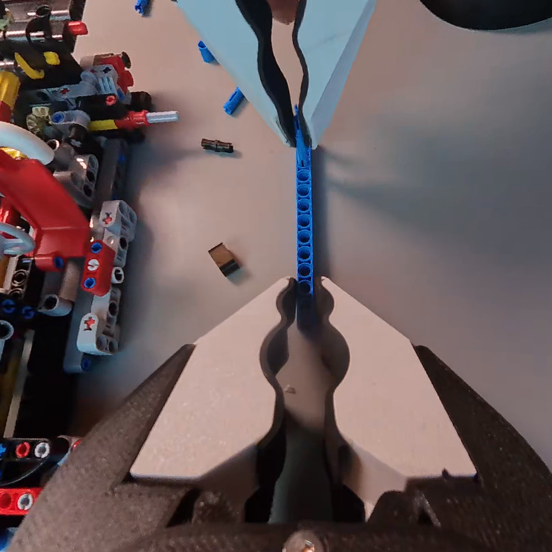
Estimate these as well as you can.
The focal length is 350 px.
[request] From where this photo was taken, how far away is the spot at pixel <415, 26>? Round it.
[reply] 0.20 m.
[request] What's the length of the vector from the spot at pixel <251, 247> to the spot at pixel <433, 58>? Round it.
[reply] 0.14 m.
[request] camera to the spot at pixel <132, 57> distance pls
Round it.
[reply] 0.23 m.
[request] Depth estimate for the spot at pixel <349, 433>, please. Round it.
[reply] 0.07 m.
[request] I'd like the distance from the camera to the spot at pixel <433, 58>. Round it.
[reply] 0.19 m.
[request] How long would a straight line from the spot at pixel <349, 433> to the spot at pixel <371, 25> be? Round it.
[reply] 0.23 m.
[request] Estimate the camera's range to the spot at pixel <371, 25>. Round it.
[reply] 0.21 m.
